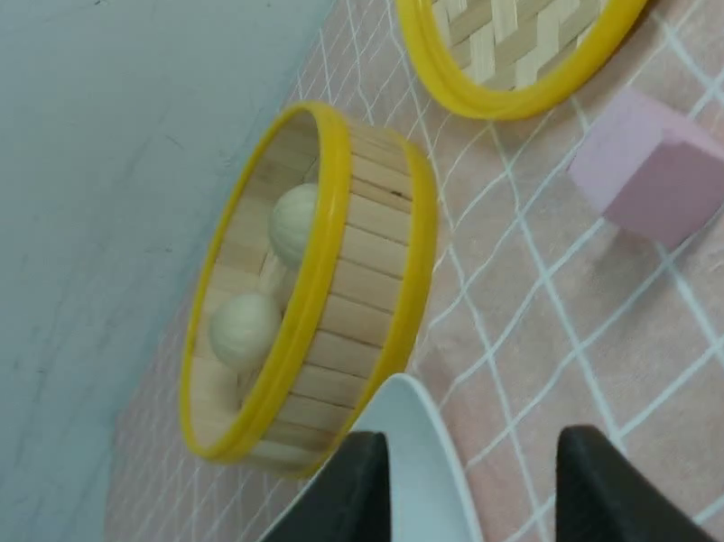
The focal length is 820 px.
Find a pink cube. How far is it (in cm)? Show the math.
Pixel: (656, 176)
Edges: (592, 126), (710, 217)
Size in pixels = √((710 - 592)² + (217 - 126)²) = 149 px
True size ≈ 4.8 cm
Depth = focal length × true size / size in pixels = 820 × 4.8 / 149 = 26.4 cm
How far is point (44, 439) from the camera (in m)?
1.086
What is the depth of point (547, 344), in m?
0.319
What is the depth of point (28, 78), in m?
0.781
